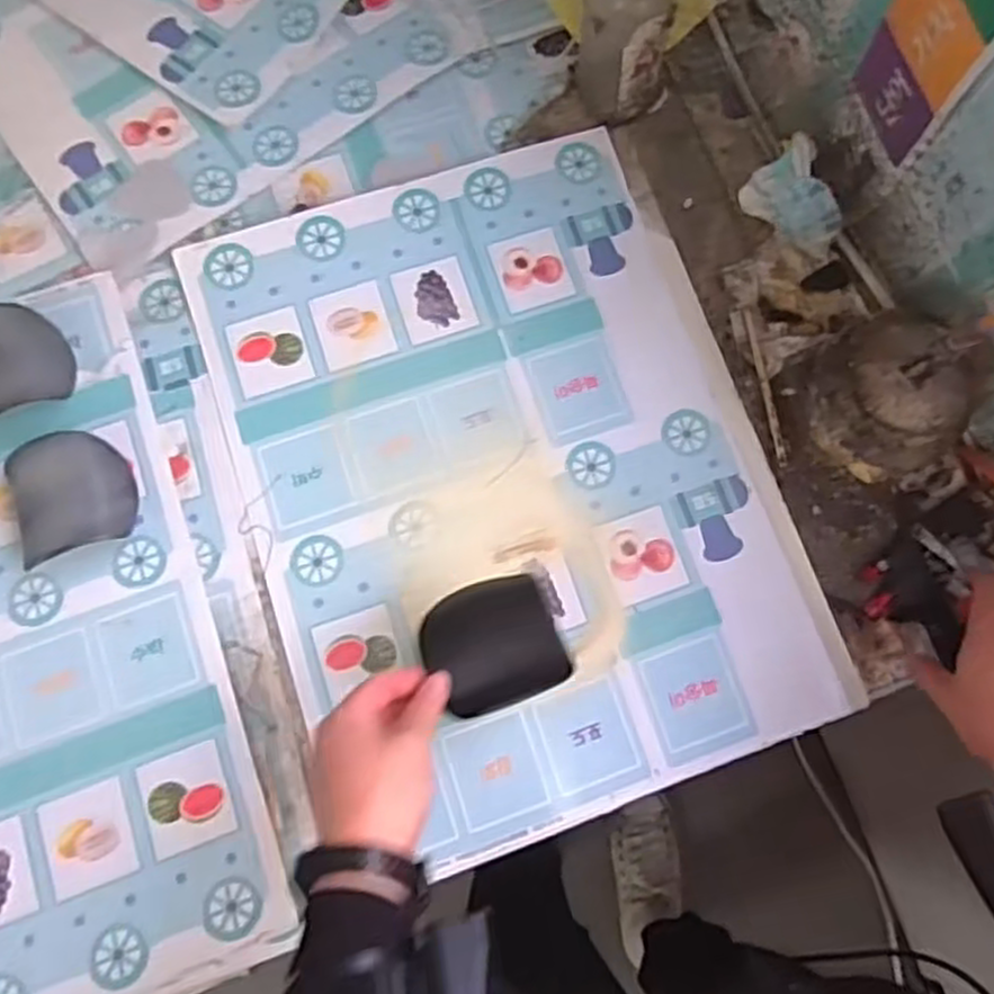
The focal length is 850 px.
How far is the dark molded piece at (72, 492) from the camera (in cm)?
63.7
